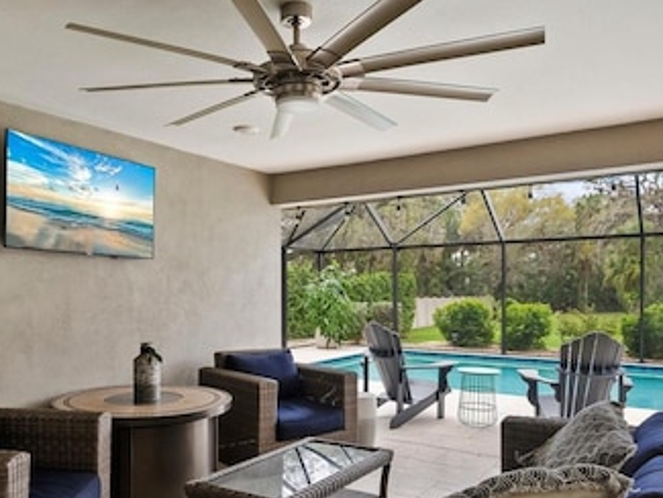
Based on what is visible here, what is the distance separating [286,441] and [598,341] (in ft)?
8.57

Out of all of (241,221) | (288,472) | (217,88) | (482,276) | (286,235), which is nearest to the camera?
(288,472)

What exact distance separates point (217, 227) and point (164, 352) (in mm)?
1265

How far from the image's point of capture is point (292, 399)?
4.47 metres

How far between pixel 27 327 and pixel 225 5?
2414 mm

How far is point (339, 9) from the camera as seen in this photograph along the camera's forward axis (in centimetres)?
249

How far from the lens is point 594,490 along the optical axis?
4.77 feet

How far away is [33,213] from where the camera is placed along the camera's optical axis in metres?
3.46

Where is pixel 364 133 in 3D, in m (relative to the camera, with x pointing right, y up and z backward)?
(0.21, 0.84, -4.40)

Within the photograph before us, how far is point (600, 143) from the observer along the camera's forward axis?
4.46 m

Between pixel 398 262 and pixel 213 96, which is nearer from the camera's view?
pixel 213 96

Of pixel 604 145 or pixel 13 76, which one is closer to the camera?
pixel 13 76

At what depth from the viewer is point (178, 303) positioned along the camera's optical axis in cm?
463

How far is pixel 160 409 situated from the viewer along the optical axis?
3099 mm

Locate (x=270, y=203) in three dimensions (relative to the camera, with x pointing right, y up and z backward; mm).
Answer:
(-659, 449, -5820)

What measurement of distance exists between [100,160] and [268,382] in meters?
1.97

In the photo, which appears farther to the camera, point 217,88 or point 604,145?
point 604,145

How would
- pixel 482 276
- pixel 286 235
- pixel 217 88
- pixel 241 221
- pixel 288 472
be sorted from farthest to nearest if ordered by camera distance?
pixel 482 276
pixel 286 235
pixel 241 221
pixel 217 88
pixel 288 472

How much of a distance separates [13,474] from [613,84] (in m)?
3.67

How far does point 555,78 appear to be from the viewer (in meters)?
3.44

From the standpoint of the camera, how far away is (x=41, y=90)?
330 cm

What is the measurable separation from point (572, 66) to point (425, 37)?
95 centimetres

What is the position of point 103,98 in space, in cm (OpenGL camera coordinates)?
(-145, 93, -351)
